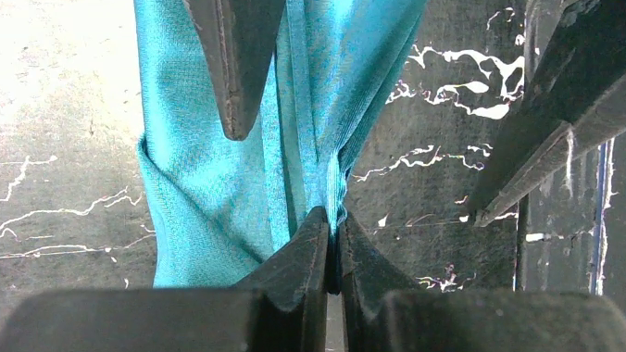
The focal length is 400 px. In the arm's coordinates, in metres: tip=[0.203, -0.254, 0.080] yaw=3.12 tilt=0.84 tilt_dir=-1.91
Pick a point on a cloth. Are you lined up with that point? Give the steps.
Cloth: pixel (233, 191)
Spot straight below the gripper: (302, 197)
Gap right in the picture ≈ -0.031 m
Gap up in the picture ≈ 0.004 m
Picture right, in the arm's axes = (cos(yaw), sin(yaw)) = (cos(3.12), sin(3.12)) = (-1.000, 0.022)
Picture up, in the arm's axes = (-sin(yaw), cos(yaw)) = (-0.022, -1.000)
Move = gap right · picture right + gap up · picture up = -0.031 · (-1.000, 0.022) + 0.004 · (-0.022, -1.000) = (0.031, -0.005) m
New position = tip + move = (0.203, -0.254) + (0.031, -0.005) = (0.234, -0.259) m
Distance to move = √(0.031² + (-0.005)²) = 0.031 m
Lined up (within 0.02 m)? 0.031 ≥ 0.02, so no
